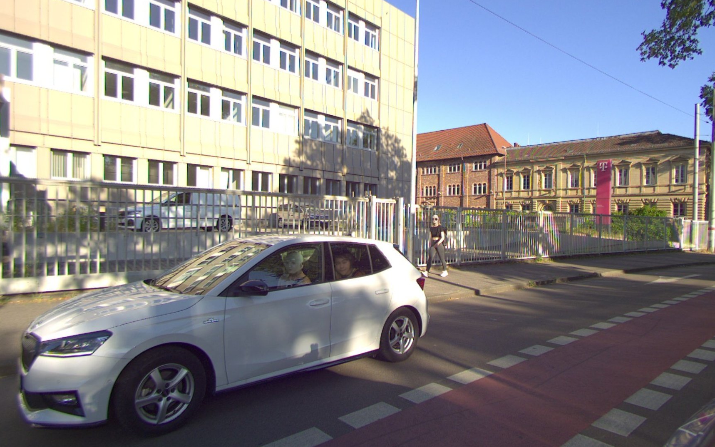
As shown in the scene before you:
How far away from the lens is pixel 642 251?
70.2 feet

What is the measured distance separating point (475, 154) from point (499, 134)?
23.5 ft

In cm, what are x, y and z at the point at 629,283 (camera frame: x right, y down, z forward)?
(735, 156, 1110)

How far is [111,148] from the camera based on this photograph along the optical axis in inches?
922

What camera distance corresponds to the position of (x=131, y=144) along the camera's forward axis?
79.3 feet

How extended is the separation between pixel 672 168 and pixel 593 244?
36.8 m

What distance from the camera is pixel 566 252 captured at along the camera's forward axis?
17.7 meters

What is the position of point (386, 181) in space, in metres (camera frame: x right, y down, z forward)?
(2.81, -3.92, 40.26)

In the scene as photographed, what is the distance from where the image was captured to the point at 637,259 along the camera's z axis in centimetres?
1762

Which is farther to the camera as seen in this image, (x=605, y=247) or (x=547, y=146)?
(x=547, y=146)

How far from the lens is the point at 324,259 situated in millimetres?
4170

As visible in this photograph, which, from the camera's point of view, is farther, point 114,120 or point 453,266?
point 114,120

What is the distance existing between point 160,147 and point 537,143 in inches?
2109

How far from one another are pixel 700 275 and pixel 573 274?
435 centimetres

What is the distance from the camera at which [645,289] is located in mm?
10114

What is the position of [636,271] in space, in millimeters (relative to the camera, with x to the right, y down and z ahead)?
(9796, 1631, 14453)

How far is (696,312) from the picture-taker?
7249 millimetres

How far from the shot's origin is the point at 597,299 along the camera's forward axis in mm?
8626

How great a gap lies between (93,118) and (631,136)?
188 ft

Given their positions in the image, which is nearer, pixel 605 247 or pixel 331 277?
pixel 331 277

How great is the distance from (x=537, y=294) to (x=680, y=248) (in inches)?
831

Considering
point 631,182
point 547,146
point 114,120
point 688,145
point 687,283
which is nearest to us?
point 687,283

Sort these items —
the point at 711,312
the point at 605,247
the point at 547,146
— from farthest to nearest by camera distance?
the point at 547,146, the point at 605,247, the point at 711,312
